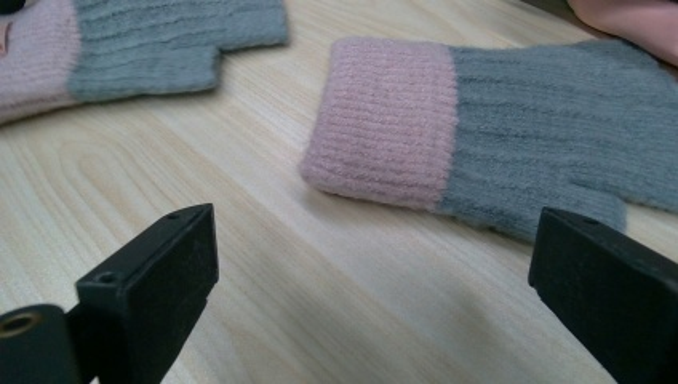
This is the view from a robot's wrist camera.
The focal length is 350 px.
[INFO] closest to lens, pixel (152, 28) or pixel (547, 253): Pixel (547, 253).
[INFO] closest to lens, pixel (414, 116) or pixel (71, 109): Pixel (414, 116).
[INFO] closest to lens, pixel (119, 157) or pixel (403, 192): Pixel (403, 192).
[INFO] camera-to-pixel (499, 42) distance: 17.7cm.
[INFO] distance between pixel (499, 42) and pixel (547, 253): 13.5cm.
